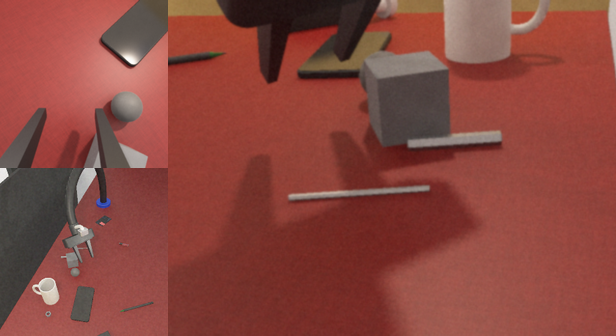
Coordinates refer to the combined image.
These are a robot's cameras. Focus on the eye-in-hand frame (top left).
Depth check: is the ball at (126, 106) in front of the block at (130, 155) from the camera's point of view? no
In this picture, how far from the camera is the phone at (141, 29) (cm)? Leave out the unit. 22.5
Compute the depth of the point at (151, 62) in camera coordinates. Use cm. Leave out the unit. 22.0
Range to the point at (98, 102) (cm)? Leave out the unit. 19.7
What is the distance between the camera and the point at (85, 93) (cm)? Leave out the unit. 20.0
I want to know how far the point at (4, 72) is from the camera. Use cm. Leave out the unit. 19.9
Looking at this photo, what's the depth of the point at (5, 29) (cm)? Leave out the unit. 21.7
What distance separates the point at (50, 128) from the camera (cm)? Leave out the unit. 18.4
